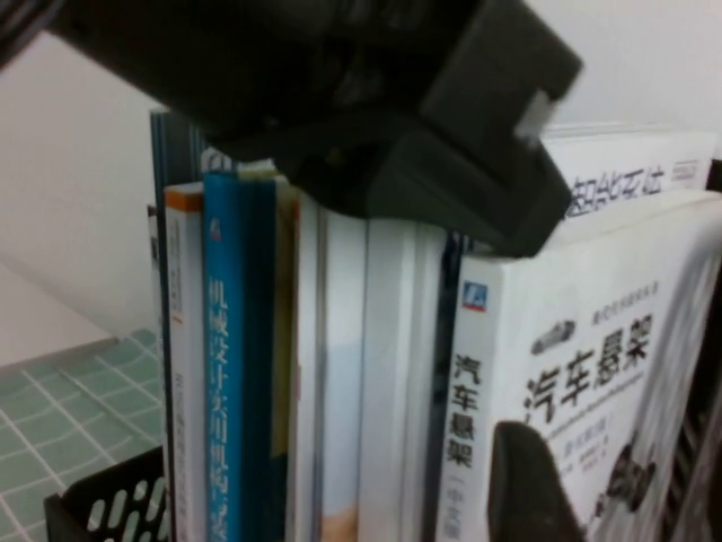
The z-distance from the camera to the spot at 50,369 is 65.5 cm.
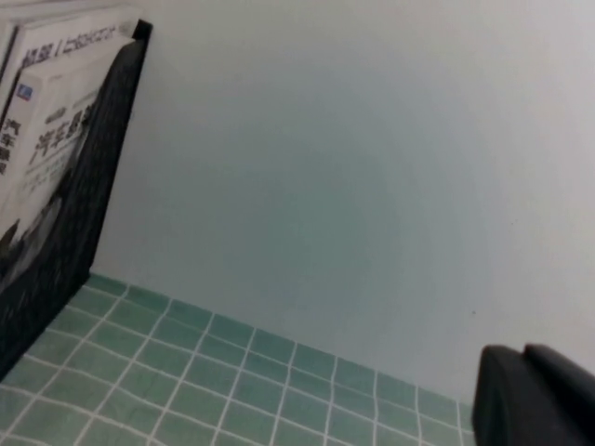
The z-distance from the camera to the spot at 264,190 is 50.9 cm.
